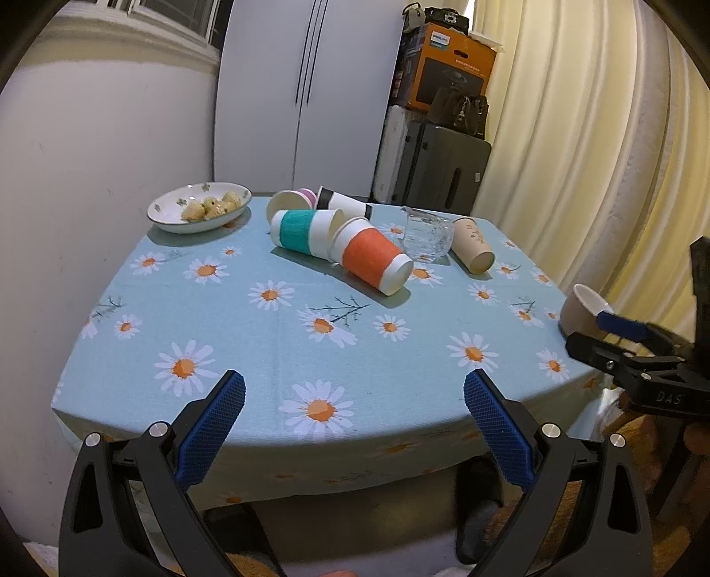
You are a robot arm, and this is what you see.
Query: If a sideways scanning beam hits the tan paper cup at (469,245) after the teal-banded cup at (304,231), is it travelling toward the right or left?
Result: Right.
Query: Suppose the camera were aimed squarely at the orange-banded cup at (358,247). Which way, left or right, should it pan to center the tan paper cup at (469,245)?
Result: Right.
